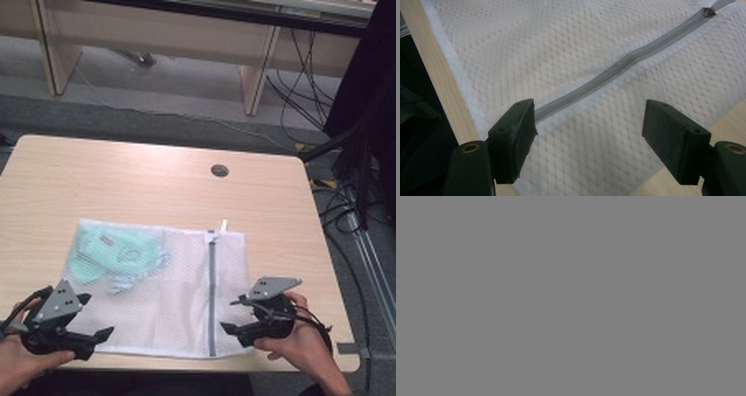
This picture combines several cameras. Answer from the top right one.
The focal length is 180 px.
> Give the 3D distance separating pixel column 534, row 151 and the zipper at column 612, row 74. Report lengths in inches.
4 in
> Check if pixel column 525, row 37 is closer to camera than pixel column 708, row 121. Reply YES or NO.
NO
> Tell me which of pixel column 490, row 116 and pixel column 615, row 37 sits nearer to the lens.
Pixel column 490, row 116
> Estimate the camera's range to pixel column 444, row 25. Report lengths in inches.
8 in
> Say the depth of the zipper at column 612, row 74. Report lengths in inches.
6 in
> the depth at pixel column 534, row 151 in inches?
5 in
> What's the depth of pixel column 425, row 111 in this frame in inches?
8 in
